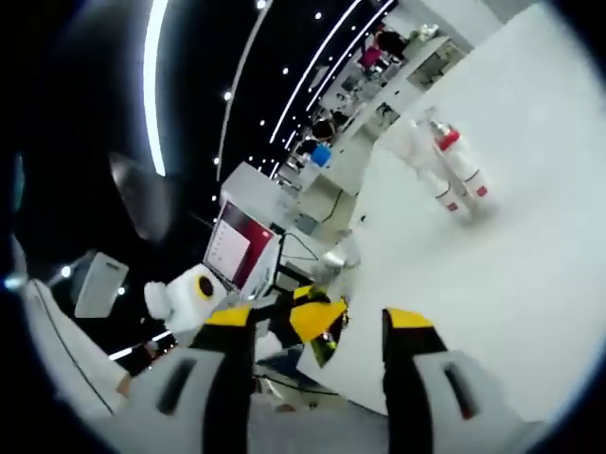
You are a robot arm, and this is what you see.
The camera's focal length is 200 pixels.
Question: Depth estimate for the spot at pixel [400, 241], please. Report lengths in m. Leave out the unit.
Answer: 0.395

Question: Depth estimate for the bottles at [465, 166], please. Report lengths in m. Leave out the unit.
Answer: 0.186

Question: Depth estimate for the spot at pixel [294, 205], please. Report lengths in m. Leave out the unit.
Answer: 4.272

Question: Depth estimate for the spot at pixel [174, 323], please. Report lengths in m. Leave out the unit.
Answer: 0.133

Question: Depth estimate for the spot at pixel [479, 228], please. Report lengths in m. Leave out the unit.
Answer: 0.220

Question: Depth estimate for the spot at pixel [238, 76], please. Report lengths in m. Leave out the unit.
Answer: 2.251

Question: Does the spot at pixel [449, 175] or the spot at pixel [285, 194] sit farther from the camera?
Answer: spot at pixel [285, 194]

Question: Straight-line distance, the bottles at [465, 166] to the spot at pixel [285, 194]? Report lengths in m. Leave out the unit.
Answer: 4.306

